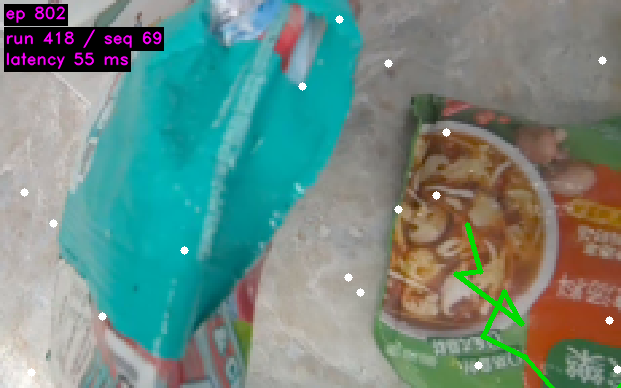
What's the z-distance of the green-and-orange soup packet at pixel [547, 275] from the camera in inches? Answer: 11.5
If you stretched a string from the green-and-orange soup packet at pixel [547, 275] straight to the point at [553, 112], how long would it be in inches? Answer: 3.0
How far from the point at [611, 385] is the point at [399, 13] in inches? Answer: 7.4
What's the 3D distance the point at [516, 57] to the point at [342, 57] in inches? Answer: 9.8
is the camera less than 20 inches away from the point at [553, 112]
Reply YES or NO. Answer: YES.
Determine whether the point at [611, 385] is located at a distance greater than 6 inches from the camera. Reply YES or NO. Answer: YES.
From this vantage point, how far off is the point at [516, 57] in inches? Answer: 12.2
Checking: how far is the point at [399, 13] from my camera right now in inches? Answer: 12.1
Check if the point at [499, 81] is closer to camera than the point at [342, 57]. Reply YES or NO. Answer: NO.
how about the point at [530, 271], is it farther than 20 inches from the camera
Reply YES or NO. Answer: NO.
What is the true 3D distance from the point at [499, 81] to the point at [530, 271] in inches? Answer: 3.5
